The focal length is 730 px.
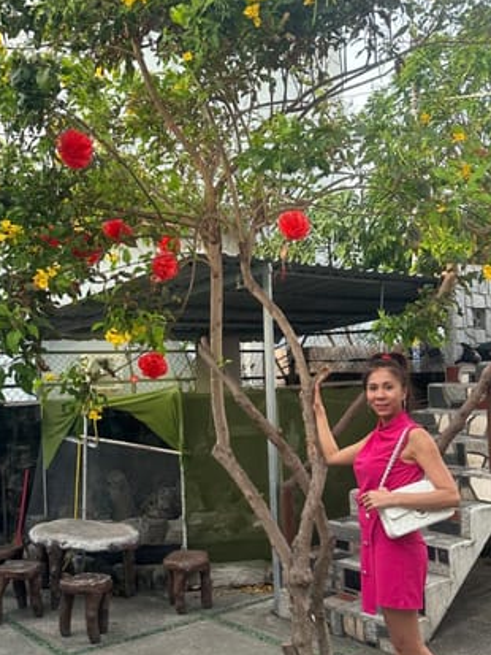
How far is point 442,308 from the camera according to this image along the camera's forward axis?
531 centimetres

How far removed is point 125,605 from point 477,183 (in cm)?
451

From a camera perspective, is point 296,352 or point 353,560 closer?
point 296,352

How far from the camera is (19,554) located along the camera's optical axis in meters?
6.72

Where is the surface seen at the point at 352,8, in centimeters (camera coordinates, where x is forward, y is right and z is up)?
(452, 65, 193)

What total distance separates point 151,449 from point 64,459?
1.31 meters

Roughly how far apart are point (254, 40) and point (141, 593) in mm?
4793

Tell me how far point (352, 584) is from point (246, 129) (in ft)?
11.4

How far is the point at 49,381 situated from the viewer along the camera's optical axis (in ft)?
15.8

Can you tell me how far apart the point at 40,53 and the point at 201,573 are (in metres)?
4.19

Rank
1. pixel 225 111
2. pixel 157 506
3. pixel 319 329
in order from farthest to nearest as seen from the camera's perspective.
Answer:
1. pixel 319 329
2. pixel 157 506
3. pixel 225 111

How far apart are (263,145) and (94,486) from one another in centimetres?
501

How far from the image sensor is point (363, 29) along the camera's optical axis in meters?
4.74

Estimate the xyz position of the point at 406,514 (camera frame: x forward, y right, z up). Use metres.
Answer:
(3.25, 0.71, -0.83)

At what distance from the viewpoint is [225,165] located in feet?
14.8

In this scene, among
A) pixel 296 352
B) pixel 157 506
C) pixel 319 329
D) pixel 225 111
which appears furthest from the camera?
pixel 319 329

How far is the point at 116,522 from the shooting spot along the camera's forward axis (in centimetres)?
717

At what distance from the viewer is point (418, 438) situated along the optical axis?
3.34m

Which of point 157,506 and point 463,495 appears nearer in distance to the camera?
point 463,495

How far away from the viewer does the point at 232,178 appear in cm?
452

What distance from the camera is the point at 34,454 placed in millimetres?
8610

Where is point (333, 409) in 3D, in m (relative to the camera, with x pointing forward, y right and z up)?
(7.97, 0.95, -0.90)

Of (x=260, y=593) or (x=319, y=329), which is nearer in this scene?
(x=260, y=593)
